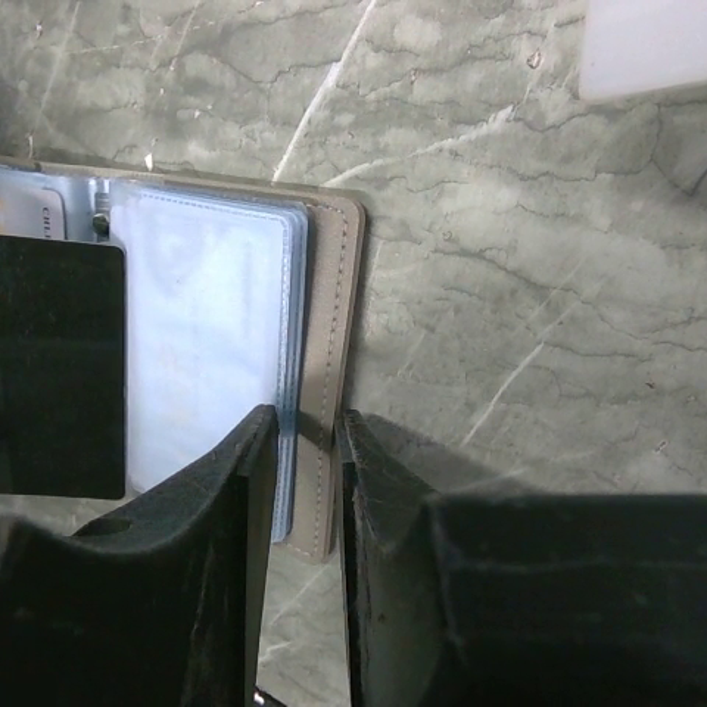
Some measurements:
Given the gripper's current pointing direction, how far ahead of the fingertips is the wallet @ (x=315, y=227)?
It's 29 mm.

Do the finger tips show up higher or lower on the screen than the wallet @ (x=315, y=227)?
The finger tips are lower in the shot.

